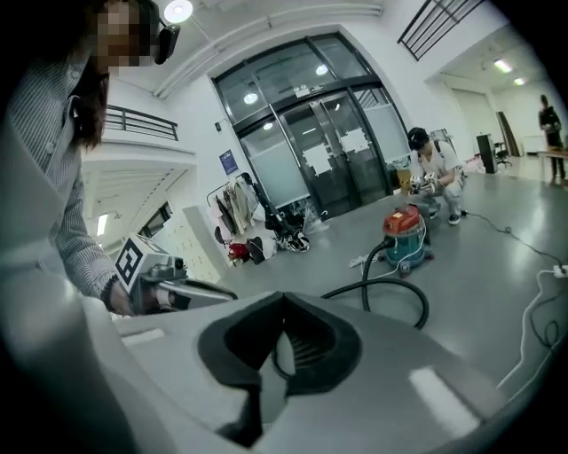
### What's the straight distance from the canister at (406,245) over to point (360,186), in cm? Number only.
214.6

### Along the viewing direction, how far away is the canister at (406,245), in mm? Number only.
775

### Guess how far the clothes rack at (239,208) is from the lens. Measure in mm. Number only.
2229

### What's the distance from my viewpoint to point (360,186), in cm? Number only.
254.4

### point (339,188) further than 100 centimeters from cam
Yes

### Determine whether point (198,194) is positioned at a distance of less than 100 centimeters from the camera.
No

